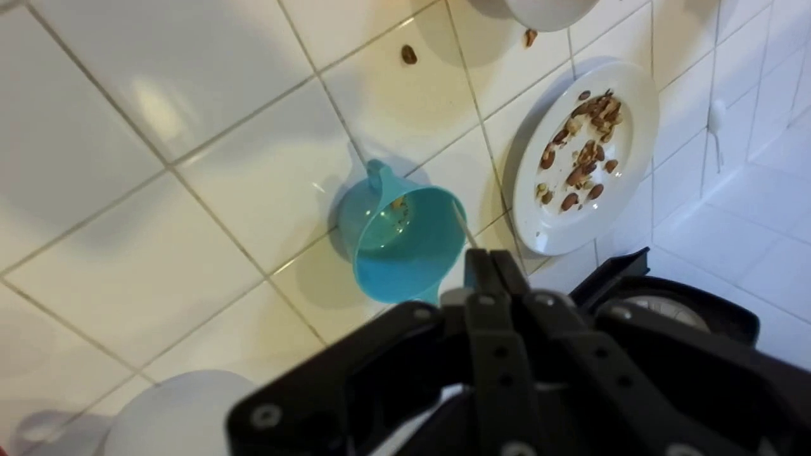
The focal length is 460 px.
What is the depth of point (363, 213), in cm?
32.1
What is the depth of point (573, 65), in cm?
43.5
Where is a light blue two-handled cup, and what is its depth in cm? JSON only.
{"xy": [398, 222], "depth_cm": 39.5}
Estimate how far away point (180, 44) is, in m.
0.261
